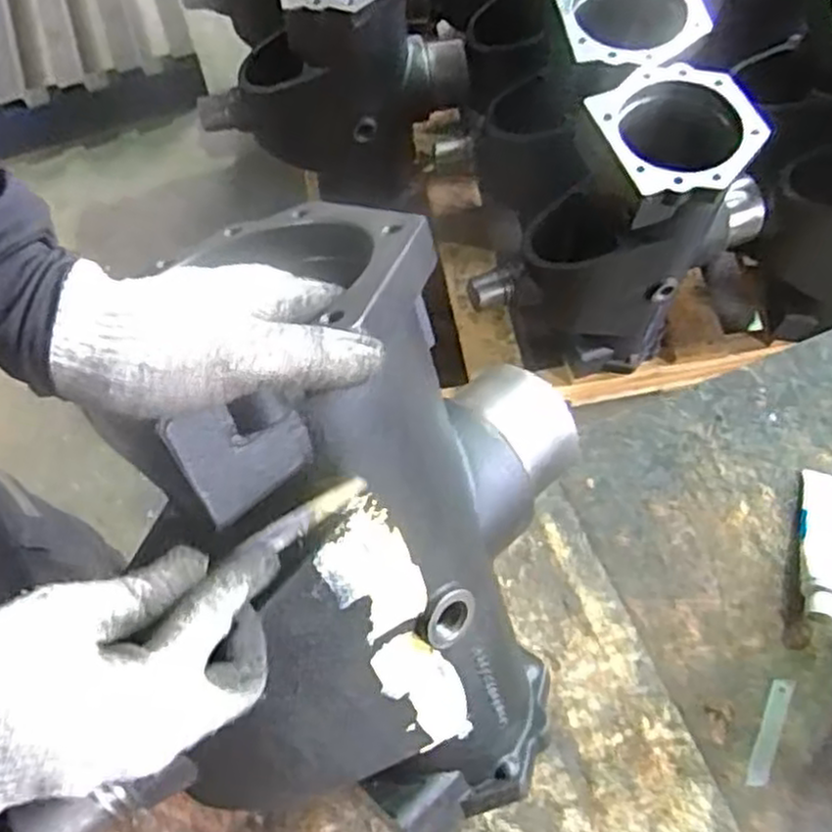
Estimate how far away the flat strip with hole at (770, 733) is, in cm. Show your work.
Endpoints: (785, 679), (753, 788)
Actual span ~ 10.3 cm
Apparent span = sqrt((785 - 753)**2 + (788 - 679)**2) = 114 px
Focal length ~ 750 px
Distance from the camera = focal length * actual span / apparent span = 750 * 10.3 / 114 = 67.8 cm
